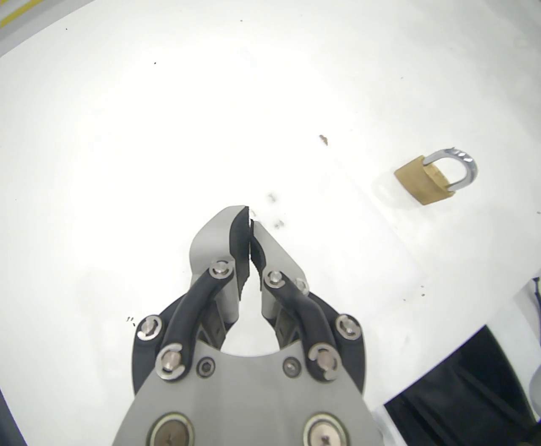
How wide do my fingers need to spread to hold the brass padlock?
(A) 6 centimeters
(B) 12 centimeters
(A)

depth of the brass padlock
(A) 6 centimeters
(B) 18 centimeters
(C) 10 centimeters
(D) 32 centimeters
(B)

